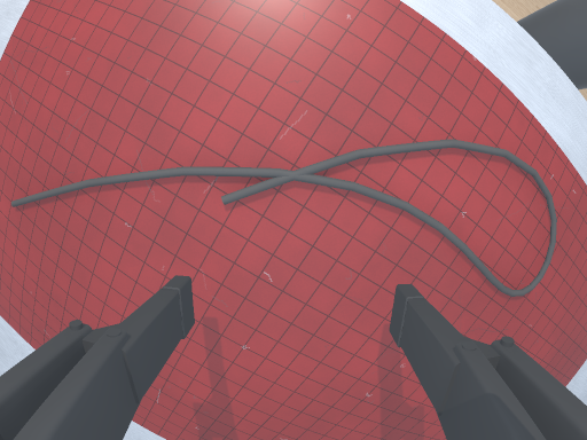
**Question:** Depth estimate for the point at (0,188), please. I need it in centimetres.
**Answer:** 15.0 centimetres

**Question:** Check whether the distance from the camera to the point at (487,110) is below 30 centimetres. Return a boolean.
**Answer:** true

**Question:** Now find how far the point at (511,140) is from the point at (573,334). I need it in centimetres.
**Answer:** 18.8 centimetres

